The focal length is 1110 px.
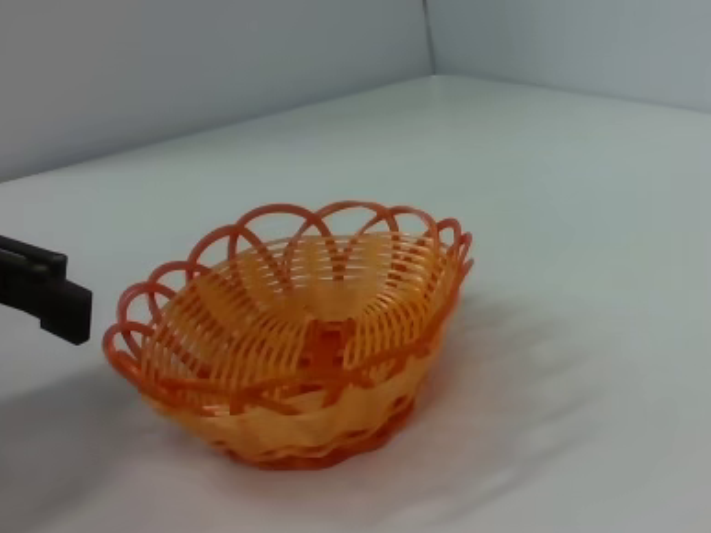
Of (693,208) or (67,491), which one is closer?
(67,491)

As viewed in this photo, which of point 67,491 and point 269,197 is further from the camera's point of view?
point 269,197

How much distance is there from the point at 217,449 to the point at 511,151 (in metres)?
0.368

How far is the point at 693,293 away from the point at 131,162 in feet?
1.619

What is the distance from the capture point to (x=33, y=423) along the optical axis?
1.420 ft

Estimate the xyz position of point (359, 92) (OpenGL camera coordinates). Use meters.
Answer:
(0.003, 0.150, -0.951)

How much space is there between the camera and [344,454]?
0.368 metres

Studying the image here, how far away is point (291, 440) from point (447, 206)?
10.92 inches

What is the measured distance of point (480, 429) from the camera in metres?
0.372

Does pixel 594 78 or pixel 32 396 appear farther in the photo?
pixel 594 78

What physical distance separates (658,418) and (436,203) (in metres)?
0.274

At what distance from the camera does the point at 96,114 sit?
0.862m

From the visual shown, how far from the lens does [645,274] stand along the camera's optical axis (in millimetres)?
474

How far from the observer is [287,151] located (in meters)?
0.785

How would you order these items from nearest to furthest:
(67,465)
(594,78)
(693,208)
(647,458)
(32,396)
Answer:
(647,458) → (67,465) → (32,396) → (693,208) → (594,78)

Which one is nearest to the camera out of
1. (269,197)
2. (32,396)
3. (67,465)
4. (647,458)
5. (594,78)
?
(647,458)

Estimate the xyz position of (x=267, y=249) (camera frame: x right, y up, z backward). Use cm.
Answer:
(-3.5, 0.7, -44.4)

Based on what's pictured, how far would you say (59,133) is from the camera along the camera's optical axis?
2.798 feet

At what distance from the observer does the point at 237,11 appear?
35.15 inches

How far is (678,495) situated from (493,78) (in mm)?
629

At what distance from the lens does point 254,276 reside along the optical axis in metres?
0.440

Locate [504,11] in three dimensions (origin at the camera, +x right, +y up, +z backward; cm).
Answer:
(11.7, 20.1, -86.6)

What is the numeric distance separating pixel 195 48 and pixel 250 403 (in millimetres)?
599
